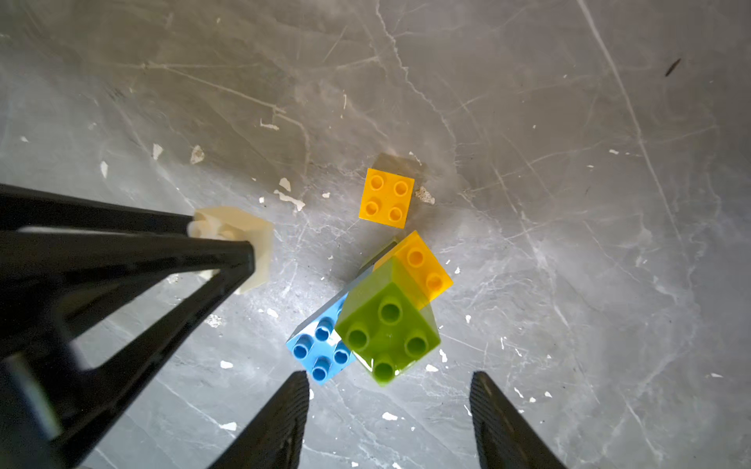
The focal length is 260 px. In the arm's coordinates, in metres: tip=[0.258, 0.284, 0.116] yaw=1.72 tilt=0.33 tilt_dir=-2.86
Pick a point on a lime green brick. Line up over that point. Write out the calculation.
Lime green brick: pixel (389, 333)
Where the gripper would land: (388, 371)
Offset right in the image: about 0.001 m
Offset up in the image: about 0.014 m
Image right, in the arm's axes = (cos(yaw), sin(yaw)) = (cos(1.72), sin(1.72)) = (-0.149, 0.989)
Image up, in the arm's axes = (-sin(yaw), cos(yaw)) = (-0.989, -0.149)
Move = offset right * image right + offset up * image up = 0.001 * (-0.149, 0.989) + 0.014 * (-0.989, -0.149) = (-0.014, -0.001) m
New position = tip + move = (0.258, 0.284) + (-0.014, -0.001) = (0.244, 0.283) m
Length of the move = sqrt((-0.014)^2 + (-0.001)^2) = 0.014 m
Lined up to begin with (within 0.02 m)? 0.014 < 0.02, so yes
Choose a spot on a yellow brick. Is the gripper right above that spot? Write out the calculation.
Yellow brick: pixel (387, 194)
Where the gripper would land: (388, 371)
Offset right in the image: about -0.003 m
Offset up in the image: about 0.064 m
Image right, in the arm's axes = (cos(yaw), sin(yaw)) = (cos(1.72), sin(1.72)) = (-0.149, 0.989)
Image up, in the arm's axes = (-sin(yaw), cos(yaw)) = (-0.989, -0.149)
Move = offset right * image right + offset up * image up = -0.003 * (-0.149, 0.989) + 0.064 * (-0.989, -0.149) = (-0.063, -0.013) m
New position = tip + move = (0.258, 0.284) + (-0.063, -0.013) = (0.195, 0.271) m
Length of the move = sqrt((-0.063)^2 + (-0.013)^2) = 0.064 m
Lined up (within 0.02 m)? 0.064 >= 0.02, so no
